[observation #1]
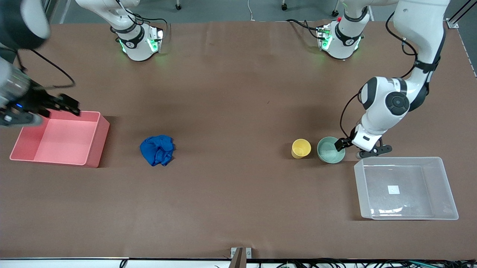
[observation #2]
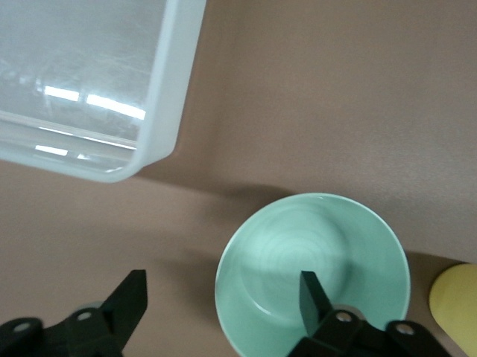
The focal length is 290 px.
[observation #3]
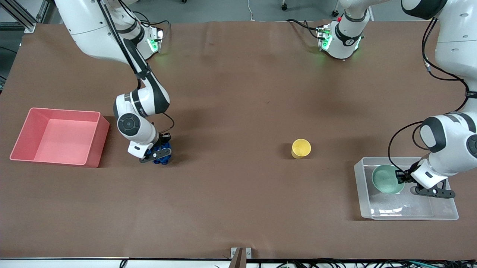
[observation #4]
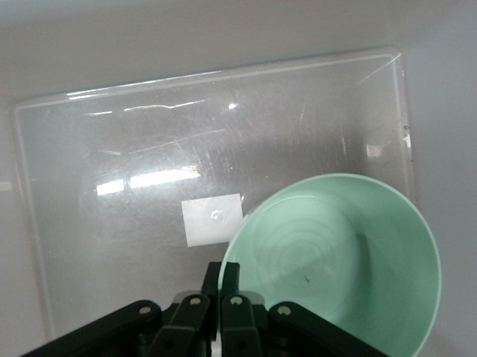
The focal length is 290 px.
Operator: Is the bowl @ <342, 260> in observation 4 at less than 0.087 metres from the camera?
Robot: No.
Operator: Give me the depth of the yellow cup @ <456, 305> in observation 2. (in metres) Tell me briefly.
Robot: About 0.20 metres.
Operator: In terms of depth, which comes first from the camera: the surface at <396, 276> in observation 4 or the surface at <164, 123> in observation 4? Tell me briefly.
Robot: The surface at <396, 276> in observation 4 is closest.
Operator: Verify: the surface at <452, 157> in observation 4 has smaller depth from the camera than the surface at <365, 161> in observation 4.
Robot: Yes.
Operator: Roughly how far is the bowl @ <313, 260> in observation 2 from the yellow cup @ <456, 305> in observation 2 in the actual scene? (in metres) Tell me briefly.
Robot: approx 0.10 metres
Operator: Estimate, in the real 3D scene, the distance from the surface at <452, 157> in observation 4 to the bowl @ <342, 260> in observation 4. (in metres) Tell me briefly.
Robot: Just about 0.09 metres.
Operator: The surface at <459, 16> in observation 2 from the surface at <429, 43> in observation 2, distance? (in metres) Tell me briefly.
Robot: Roughly 0.03 metres in a straight line.
